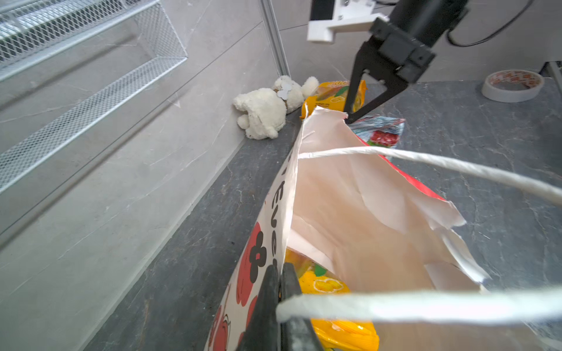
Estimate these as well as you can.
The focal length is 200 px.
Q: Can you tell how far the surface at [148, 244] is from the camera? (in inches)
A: 18.8 in, roughly.
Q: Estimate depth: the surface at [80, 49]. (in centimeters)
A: Close to 33.6 cm.
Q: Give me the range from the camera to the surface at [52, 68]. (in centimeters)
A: It's about 31.5 cm away.
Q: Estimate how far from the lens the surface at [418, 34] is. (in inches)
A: It's about 7.6 in away.
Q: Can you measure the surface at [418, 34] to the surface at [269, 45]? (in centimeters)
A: 64.4 cm or so.
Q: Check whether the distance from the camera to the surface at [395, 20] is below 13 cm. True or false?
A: False.
